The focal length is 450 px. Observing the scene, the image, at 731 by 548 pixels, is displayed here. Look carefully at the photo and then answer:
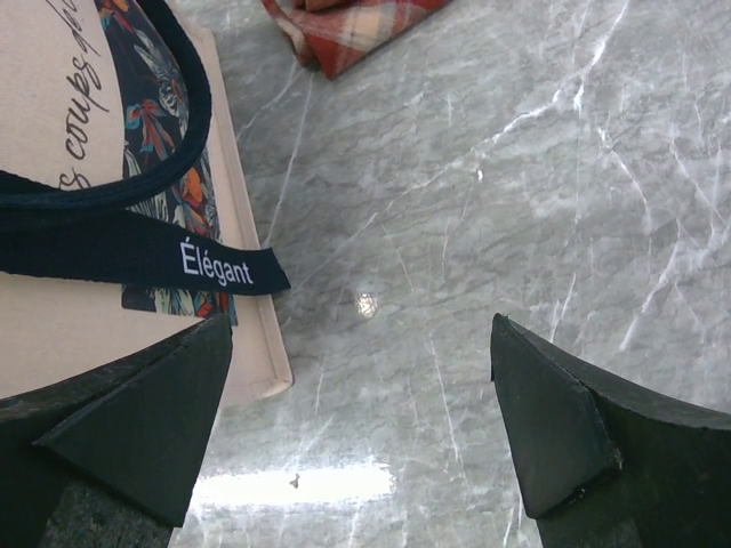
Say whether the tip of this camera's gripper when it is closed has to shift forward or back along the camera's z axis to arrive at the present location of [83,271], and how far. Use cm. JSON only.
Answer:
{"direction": "forward", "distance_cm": 3.7}

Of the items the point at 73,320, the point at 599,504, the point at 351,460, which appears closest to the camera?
the point at 599,504

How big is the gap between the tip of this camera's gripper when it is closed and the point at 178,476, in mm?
66

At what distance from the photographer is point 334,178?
1.206 ft

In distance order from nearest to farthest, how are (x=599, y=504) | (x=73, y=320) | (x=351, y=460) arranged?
1. (x=599, y=504)
2. (x=73, y=320)
3. (x=351, y=460)

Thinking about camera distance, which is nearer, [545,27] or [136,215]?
[136,215]

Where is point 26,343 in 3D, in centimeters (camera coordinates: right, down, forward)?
(-12.8, 2.7, 16.5)

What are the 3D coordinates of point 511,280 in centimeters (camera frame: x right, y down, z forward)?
(9.8, 0.6, 32.2)

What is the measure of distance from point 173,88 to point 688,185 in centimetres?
35.5

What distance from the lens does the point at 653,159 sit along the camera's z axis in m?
0.315

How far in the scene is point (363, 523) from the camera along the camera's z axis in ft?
1.030

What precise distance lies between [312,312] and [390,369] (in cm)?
7.5

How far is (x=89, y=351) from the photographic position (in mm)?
190

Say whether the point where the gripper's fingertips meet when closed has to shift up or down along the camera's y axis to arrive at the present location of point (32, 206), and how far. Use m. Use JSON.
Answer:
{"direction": "up", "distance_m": 0.040}

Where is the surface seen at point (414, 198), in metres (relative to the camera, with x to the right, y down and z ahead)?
(0.031, -0.057, 0.349)

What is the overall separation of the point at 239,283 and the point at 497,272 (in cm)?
18.1

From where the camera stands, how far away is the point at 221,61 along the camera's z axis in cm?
41.5

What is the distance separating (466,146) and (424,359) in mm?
165

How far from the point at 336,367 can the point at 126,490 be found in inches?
9.99

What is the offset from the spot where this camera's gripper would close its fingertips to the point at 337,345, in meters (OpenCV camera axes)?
(-0.022, 0.038, 0.192)

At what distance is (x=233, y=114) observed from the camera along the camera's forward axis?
0.401m

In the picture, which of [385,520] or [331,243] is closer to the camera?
[385,520]

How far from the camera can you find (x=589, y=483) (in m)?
0.080

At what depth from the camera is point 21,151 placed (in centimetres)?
17.1

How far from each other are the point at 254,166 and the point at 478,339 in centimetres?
23.5

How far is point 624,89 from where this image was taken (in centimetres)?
32.8

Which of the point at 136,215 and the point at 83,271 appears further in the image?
the point at 136,215
